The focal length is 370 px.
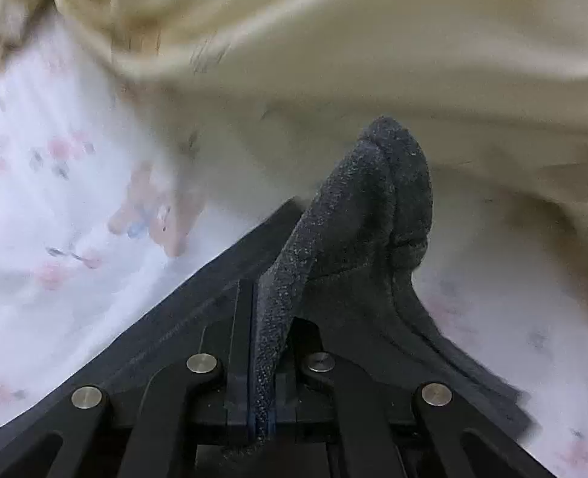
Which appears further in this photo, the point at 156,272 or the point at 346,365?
the point at 156,272

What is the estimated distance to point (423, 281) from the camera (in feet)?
0.698

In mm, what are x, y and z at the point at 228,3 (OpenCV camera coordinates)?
(-26, -99, 133)

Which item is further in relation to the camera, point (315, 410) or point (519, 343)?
point (519, 343)

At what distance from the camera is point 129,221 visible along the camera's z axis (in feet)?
0.713

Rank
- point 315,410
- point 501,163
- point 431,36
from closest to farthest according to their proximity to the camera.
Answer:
1. point 315,410
2. point 431,36
3. point 501,163

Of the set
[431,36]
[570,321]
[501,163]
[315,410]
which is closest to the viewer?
[315,410]

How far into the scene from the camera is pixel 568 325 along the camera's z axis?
201 mm

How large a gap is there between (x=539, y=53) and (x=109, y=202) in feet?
0.796

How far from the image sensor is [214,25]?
0.472 feet

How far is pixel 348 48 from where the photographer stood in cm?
12.5

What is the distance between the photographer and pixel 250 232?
0.215 meters

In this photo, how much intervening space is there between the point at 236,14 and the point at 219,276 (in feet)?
0.438

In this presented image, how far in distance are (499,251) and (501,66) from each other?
14.8 cm

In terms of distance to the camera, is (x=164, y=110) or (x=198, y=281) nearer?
(x=198, y=281)

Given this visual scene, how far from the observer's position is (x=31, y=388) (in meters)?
0.178

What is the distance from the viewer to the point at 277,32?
0.128m

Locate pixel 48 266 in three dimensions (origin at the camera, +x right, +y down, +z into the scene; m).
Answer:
(-0.158, 0.022, 0.204)

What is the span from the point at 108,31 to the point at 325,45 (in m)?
0.159

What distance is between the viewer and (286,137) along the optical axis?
0.238 meters

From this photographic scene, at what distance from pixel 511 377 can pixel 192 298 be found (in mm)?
198

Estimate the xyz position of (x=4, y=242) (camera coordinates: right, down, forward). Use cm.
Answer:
(-20.2, 0.9, 20.6)

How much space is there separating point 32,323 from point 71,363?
0.039m
